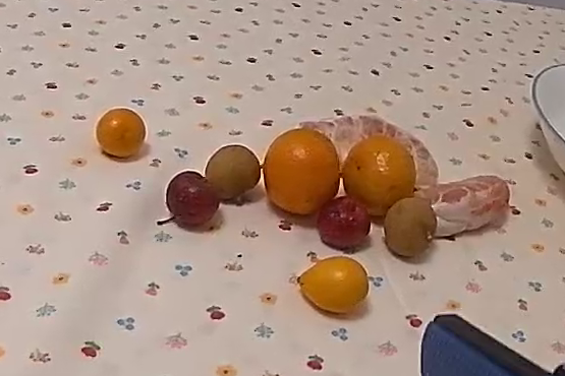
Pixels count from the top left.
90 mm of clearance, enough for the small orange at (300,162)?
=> yes
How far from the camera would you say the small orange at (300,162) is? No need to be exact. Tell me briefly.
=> Looks like 358 mm.
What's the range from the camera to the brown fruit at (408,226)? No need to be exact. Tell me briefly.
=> Close to 352 mm.
